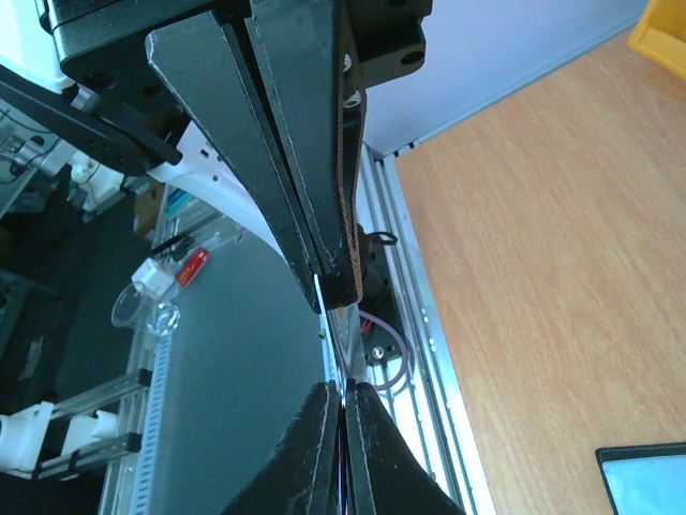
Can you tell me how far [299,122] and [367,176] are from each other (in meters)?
0.638

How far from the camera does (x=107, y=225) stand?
339.8cm

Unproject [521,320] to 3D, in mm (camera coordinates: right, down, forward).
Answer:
(204, 74, 472)

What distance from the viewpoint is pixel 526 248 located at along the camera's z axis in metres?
0.508

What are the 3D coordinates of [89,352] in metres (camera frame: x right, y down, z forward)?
(-1.542, 0.603, 2.571)

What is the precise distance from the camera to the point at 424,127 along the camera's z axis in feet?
2.483

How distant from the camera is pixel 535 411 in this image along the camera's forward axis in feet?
1.378

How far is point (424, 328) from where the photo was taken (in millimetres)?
533

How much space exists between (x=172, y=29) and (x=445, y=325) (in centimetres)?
47.6

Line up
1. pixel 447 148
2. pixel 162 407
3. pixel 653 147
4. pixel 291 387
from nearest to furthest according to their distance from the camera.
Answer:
1. pixel 653 147
2. pixel 291 387
3. pixel 447 148
4. pixel 162 407

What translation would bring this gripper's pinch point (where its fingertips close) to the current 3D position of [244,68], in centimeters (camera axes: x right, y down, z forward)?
(-2.3, -7.7, 0.3)

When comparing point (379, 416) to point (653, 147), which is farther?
point (653, 147)

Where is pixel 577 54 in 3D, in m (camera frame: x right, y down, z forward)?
(0.361, -0.305, 0.635)

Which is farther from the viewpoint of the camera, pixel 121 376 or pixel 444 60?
pixel 121 376

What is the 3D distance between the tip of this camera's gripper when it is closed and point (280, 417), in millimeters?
528

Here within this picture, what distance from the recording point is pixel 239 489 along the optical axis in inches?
22.08

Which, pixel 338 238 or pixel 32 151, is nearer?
pixel 338 238

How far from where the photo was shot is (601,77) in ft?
1.861

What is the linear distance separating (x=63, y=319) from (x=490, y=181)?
3.306 m

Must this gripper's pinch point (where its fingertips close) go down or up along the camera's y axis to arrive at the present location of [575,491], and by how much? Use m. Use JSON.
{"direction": "down", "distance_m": 0.178}

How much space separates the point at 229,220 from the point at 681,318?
2.472 feet

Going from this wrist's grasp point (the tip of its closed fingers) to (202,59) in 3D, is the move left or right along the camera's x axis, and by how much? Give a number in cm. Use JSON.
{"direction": "left", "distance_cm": 3.3}

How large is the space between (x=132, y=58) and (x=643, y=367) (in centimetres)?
46.5

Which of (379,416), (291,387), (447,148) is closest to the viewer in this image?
(379,416)

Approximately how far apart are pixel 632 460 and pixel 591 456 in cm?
3.4

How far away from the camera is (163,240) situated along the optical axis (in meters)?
1.009

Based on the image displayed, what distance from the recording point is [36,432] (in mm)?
808
